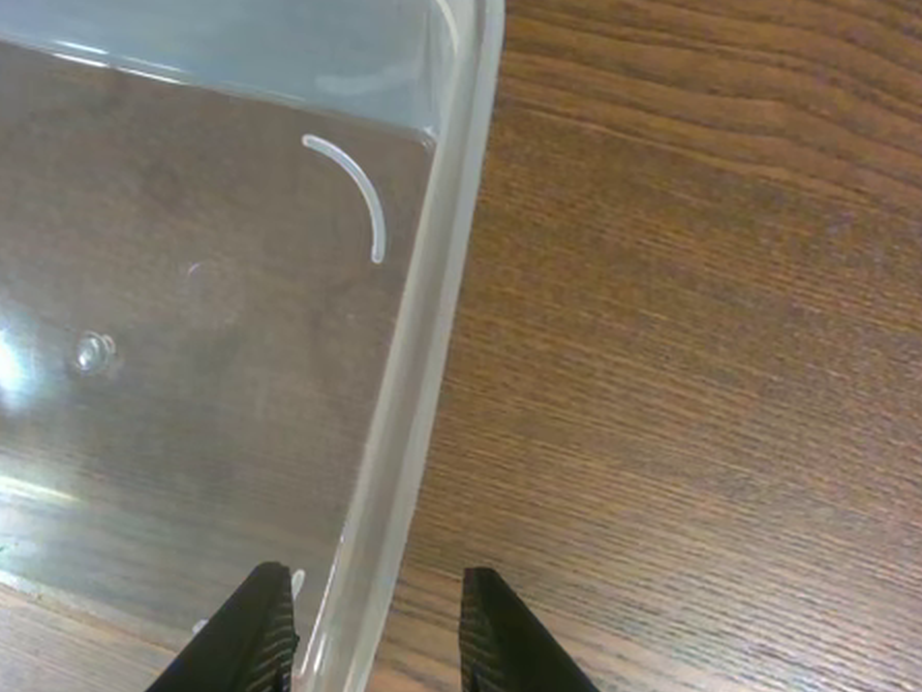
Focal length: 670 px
**Question:** How far must I push the gripper forward so the fingertips line up with the container @ (96, 199)?
a. 120 millimeters
b. 85 millimeters
**Answer:** a

**Question:** From the wrist camera view, is the container @ (96, 199) on the gripper's left side?
a. No
b. Yes
**Answer:** b

**Question:** In the gripper frame, how far must I translate up or down so I'm aligned with the container @ (96, 199)?
a. 31 millimeters down
b. 31 millimeters up
**Answer:** b

